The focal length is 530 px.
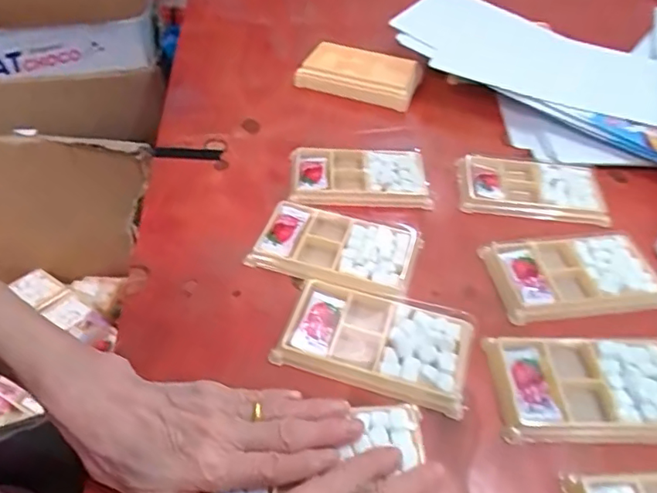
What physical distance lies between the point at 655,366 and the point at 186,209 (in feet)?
1.341

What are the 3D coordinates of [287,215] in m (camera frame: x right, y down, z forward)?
(-0.037, -0.027, 0.474)

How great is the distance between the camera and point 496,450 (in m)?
0.346

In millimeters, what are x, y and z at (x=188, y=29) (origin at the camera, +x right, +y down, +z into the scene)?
(-196, -304, 743)

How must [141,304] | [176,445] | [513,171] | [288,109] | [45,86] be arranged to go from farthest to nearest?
[45,86] → [288,109] → [513,171] → [141,304] → [176,445]

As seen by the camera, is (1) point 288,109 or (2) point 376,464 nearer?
(2) point 376,464

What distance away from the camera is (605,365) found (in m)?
0.381

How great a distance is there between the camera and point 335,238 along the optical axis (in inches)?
18.03

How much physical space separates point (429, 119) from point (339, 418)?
17.71 inches

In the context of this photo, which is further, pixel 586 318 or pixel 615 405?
pixel 586 318

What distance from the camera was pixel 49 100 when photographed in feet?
4.483

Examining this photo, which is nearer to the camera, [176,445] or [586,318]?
[176,445]

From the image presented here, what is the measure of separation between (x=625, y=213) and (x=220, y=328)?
1.410 feet

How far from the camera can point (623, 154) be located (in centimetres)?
56.9

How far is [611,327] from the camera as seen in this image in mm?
410

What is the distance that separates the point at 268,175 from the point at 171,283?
0.516 ft

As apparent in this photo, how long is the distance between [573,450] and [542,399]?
0.036 metres

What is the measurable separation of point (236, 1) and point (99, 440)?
76.1 centimetres

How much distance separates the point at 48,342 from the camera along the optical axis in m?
0.332

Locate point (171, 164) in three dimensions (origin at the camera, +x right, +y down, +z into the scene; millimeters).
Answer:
(-160, -84, 538)

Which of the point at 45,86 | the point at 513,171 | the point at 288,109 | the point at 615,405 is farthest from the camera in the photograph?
the point at 45,86

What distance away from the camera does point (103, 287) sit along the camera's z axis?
794 mm

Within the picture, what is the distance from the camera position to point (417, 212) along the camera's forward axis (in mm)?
509
